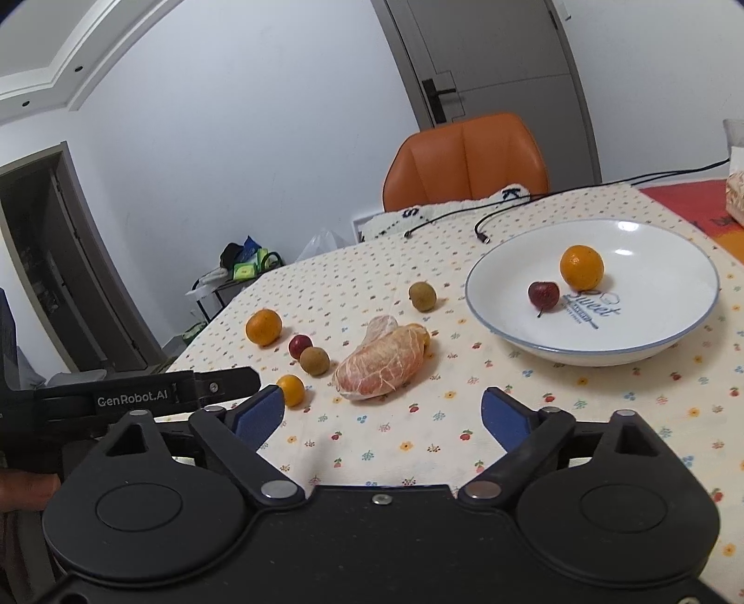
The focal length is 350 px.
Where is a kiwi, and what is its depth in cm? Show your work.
Position in the image: (422, 294)
Edge pixels: (416, 282), (429, 310)
Apparent size = sqrt((429 - 416)^2 + (310 - 282)^2) = 31 px
Actual size ≈ 2.9 cm
Depth = focal length * actual size / apparent size = 350 * 2.9 / 31 = 32.7 cm
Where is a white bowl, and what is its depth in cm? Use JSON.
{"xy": [657, 290], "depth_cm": 21.6}
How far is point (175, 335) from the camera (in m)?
2.548
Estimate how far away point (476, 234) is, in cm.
45.8
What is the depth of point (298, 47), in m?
1.402
